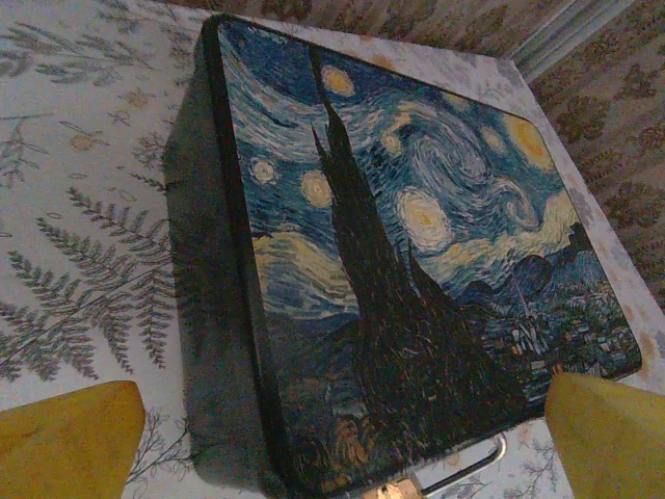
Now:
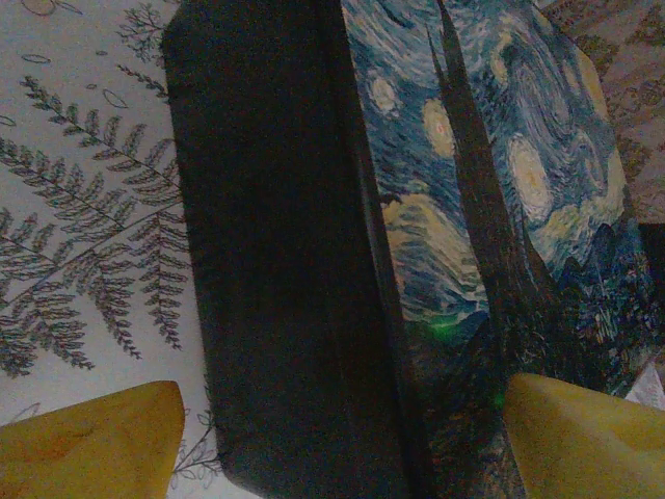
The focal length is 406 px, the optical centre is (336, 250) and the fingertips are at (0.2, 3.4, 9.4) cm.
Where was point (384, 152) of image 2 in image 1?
[260, 206]
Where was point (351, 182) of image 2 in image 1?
[232, 226]
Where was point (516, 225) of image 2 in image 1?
[401, 253]
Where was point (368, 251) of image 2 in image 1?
[238, 267]
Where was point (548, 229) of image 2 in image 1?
[445, 257]
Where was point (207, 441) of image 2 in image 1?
[182, 442]
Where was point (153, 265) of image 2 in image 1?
[147, 307]
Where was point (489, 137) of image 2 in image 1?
[374, 191]
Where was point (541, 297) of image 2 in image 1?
[431, 310]
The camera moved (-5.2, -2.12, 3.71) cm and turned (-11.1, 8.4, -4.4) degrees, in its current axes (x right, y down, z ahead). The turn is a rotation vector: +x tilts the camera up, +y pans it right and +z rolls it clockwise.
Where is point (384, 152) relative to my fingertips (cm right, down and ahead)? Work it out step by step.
In image 1: (260, 206)
Lens distortion: small
Corrected for the turn = (260, 206) rotated by (11.1, -8.4, 4.4) degrees = (198, 111)
Disparity in x = 198 − 384 = -186 px
Pixels from centre = 198 − 336 = -138 px
Depth = (focal length × move right − pixels from centre × move ahead) ÷ disparity = (406 × (-5.2) − (-138) × 3.71) ÷ (-186) = (-2111.2 − (-511.98)) ÷ (-186) = -1599.22 ÷ (-186) = 8.6 cm
Right of the camera = (x − centre x) × depth ÷ focal length = (384 − 336) × 8.6 ÷ 406 = 1.0 cm
Down from the camera = (y − centre y) × depth ÷ focal length = (152 − 250) × 8.6 ÷ 406 = -2.1 cm
From the fingertips = (right, down, depth) − fingertips = (1.0, -2.1, 8.6) − (0.2, 3.4, 9.4) = (0.8, -5.5, -0.8) cm
Is that point where the fingertips would close? no
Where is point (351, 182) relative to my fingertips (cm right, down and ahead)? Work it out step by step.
In image 1: (232, 226)
Lens distortion: small
Corrected for the turn = (232, 226) rotated by (11.1, -8.4, 4.4) degrees = (166, 131)
Disparity in x = 166 − 351 = -185 px
Pixels from centre = 166 − 336 = -170 px
Depth = (focal length × move right − pixels from centre × move ahead) ÷ disparity = (406 × (-5.2) − (-170) × 3.71) ÷ (-185) = (-2111.2 − (-630.7)) ÷ (-185) = -1480.5 ÷ (-185) = 8.0 cm
Right of the camera = (x − centre x) × depth ÷ focal length = (351 − 336) × 8.0 ÷ 406 = 0.3 cm
Down from the camera = (y − centre y) × depth ÷ focal length = (182 − 250) × 8.0 ÷ 406 = -1.3 cm
From the fingertips = (right, down, depth) − fingertips = (0.3, -1.3, 8.0) − (0.2, 3.4, 9.4) = (0.1, -4.7, -1.4) cm
Is that point where the fingertips would close? no
